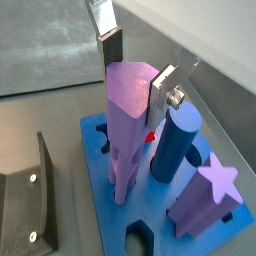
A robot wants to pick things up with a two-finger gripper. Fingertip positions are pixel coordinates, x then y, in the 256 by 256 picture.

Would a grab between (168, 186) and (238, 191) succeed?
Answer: Yes

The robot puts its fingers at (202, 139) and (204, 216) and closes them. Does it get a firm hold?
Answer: No

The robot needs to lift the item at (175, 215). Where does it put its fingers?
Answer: [[186, 166], [231, 229]]

